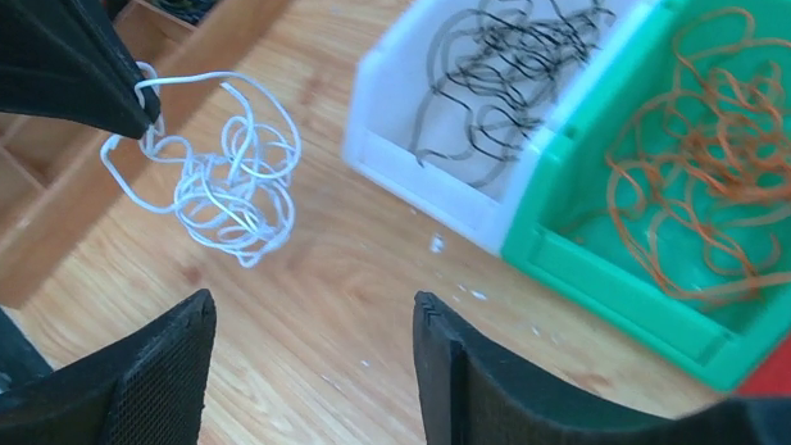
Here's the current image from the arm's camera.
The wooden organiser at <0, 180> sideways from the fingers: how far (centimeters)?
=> It comes to 28cm left.
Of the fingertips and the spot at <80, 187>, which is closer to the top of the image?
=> The spot at <80, 187> is closer to the top edge than the fingertips.
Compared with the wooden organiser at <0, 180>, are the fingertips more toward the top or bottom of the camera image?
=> The fingertips are closer to the bottom edge than the wooden organiser at <0, 180>.
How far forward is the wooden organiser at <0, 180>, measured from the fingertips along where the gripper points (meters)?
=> The wooden organiser at <0, 180>: 0.25m.
